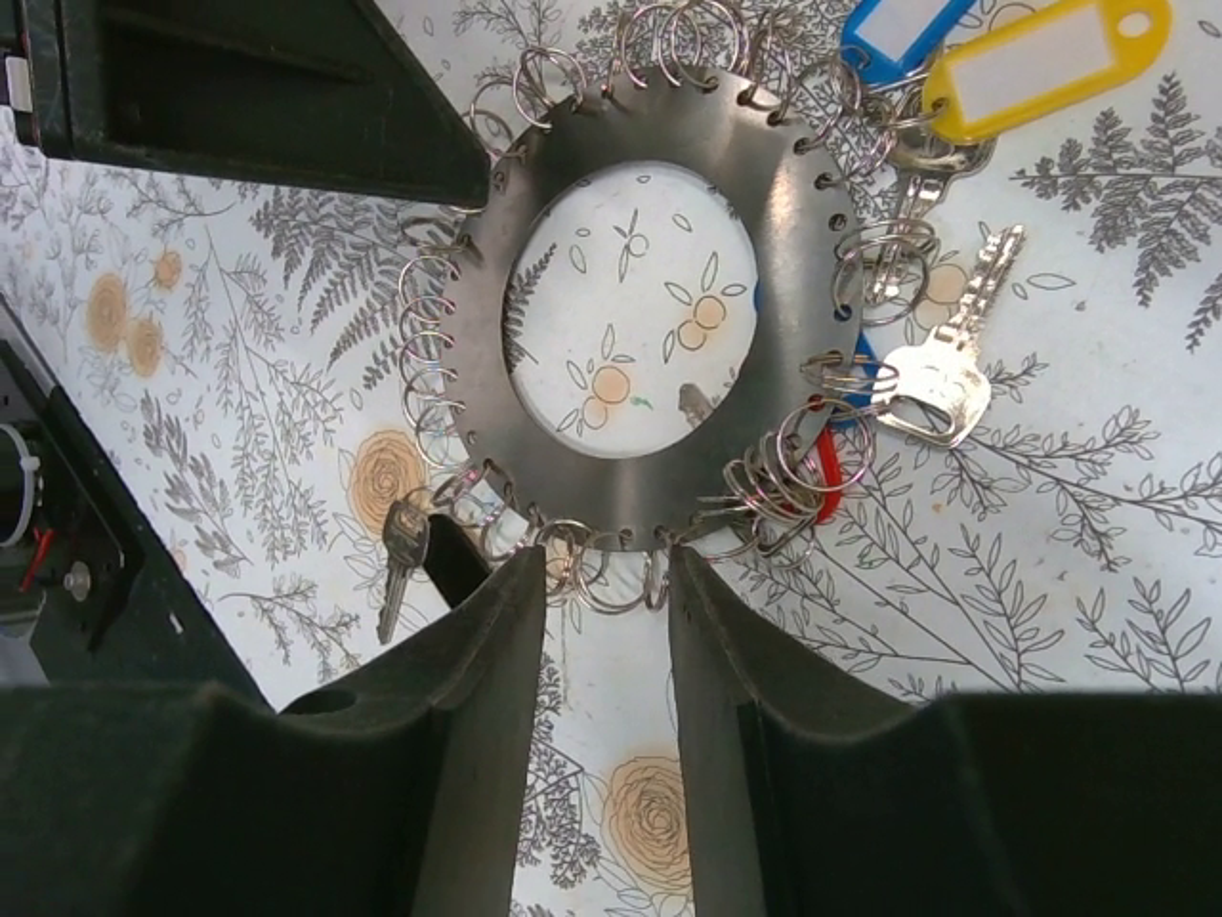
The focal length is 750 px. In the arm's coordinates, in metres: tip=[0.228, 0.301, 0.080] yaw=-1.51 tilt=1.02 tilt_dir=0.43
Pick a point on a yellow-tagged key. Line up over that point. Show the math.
Yellow-tagged key: pixel (1075, 48)
Where the gripper would land: (728, 545)
Error right in the image ≈ 0.085 m
Error up in the image ≈ 0.112 m
Image right, in the arm's axes = (cos(yaw), sin(yaw)) = (cos(-1.51), sin(-1.51)) = (0.061, -0.998)
Image up, in the arm's axes = (-sin(yaw), cos(yaw)) = (0.998, 0.061)
Move = error right × image right + error up × image up = 0.085 × (0.061, -0.998) + 0.112 × (0.998, 0.061) = (0.117, -0.078) m
Target = tip + move = (0.228, 0.301) + (0.117, -0.078) = (0.345, 0.223) m
Length of the move = √(0.117² + (-0.078)²) = 0.141 m
Lined up before moving (within 0.02 m)? 0.141 ≥ 0.02, so no
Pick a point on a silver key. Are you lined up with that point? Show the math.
Silver key: pixel (944, 381)
Where the gripper would land: (728, 545)
Error right in the image ≈ 0.056 m
Error up in the image ≈ 0.040 m
Image right, in the arm's axes = (cos(yaw), sin(yaw)) = (cos(-1.51), sin(-1.51)) = (0.061, -0.998)
Image up, in the arm's axes = (-sin(yaw), cos(yaw)) = (0.998, 0.061)
Move = error right × image right + error up × image up = 0.056 × (0.061, -0.998) + 0.040 × (0.998, 0.061) = (0.043, -0.053) m
Target = tip + move = (0.228, 0.301) + (0.043, -0.053) = (0.271, 0.248) m
Length of the move = √(0.043² + (-0.053)²) = 0.068 m
Lined up (within 0.02 m)? 0.068 ≥ 0.02, so no
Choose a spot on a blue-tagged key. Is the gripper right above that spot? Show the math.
Blue-tagged key: pixel (892, 37)
Where the gripper would land: (728, 545)
Error right in the image ≈ 0.047 m
Error up in the image ≈ 0.125 m
Image right, in the arm's axes = (cos(yaw), sin(yaw)) = (cos(-1.51), sin(-1.51)) = (0.061, -0.998)
Image up, in the arm's axes = (-sin(yaw), cos(yaw)) = (0.998, 0.061)
Move = error right × image right + error up × image up = 0.047 × (0.061, -0.998) + 0.125 × (0.998, 0.061) = (0.128, -0.039) m
Target = tip + move = (0.228, 0.301) + (0.128, -0.039) = (0.356, 0.262) m
Length of the move = √(0.128² + (-0.039)²) = 0.134 m
Lined up (within 0.02 m)? 0.134 ≥ 0.02, so no
